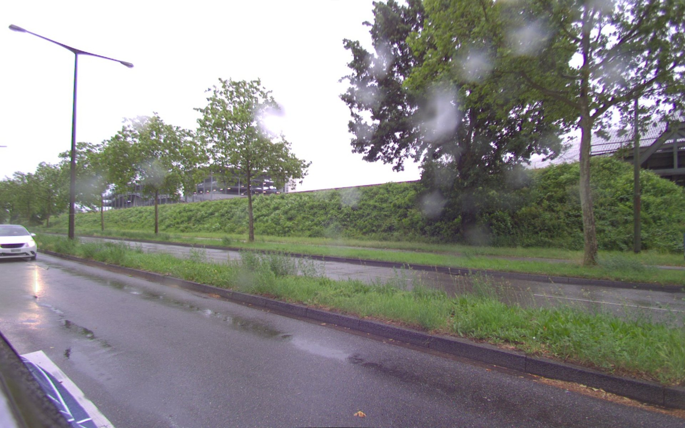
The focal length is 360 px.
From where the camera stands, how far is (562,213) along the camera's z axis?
2235cm

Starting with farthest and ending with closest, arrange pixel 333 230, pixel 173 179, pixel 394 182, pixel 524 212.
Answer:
pixel 394 182 → pixel 333 230 → pixel 173 179 → pixel 524 212

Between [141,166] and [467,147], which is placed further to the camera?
[141,166]

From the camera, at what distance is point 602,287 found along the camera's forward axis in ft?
31.2

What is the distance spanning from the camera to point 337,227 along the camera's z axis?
1351 inches

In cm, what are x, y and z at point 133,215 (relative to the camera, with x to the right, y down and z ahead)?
(-4547, 54, 7969)

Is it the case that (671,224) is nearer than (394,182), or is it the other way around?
(671,224)

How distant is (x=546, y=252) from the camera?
59.8ft

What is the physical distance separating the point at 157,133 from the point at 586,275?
3212 cm

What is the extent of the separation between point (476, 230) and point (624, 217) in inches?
315

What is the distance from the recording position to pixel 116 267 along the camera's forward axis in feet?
34.9

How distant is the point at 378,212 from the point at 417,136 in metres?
14.7

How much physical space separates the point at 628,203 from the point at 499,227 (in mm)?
7029

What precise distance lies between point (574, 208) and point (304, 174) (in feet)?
58.8

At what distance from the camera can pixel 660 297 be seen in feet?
29.5

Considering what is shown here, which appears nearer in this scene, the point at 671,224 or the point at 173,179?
the point at 671,224

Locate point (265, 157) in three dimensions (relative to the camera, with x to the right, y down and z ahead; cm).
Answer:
(-441, -331, 2200)

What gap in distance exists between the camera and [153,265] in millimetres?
9829

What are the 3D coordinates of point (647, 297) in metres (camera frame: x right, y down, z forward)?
(7.81, 2.07, 8.96)

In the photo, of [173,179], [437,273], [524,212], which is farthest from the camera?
[173,179]

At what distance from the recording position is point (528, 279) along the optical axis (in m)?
10.6

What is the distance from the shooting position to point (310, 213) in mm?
39897

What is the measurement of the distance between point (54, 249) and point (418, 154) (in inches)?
761
